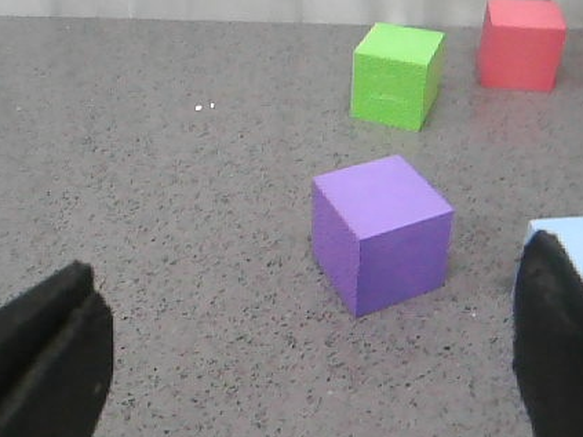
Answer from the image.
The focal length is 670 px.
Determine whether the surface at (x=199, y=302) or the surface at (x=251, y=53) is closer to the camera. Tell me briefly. the surface at (x=199, y=302)
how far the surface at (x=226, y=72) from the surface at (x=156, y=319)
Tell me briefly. Around 30.4 cm, point to point.
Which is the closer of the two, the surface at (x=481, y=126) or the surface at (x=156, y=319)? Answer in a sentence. The nearer one is the surface at (x=156, y=319).
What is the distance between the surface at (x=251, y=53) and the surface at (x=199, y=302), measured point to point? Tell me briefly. Best guess: 33.1 cm.
